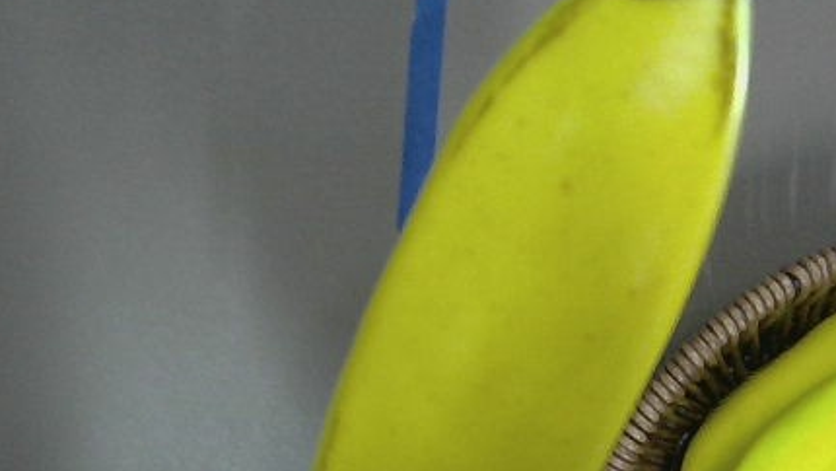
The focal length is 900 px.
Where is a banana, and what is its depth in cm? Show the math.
Location: (533, 287)
Opposite edges: (385, 266), (648, 374)
Size in the image = sqrt((648 - 385)^2 + (374 - 266)^2) = 284 px
Physical size: about 3.4 cm
Distance from the camera = focal length * physical size / size in the image = 900 * 3.4 / 284 = 10.8 cm
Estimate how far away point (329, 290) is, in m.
0.26
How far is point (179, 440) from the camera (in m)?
0.26
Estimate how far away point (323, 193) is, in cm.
25.6
